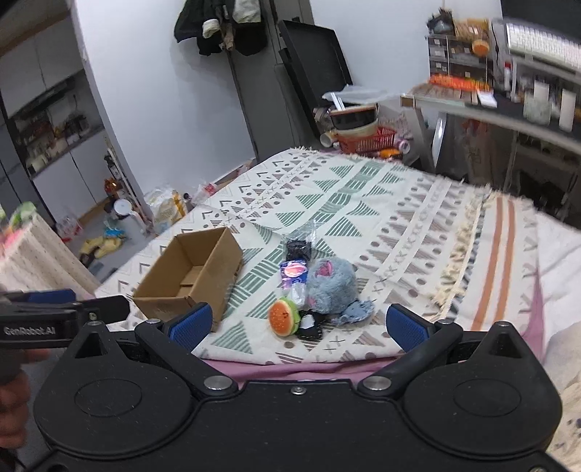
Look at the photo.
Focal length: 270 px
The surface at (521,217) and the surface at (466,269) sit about 9.4 inches from each other.
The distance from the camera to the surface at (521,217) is 18.4 inches.
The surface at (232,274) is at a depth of 20.4 inches.
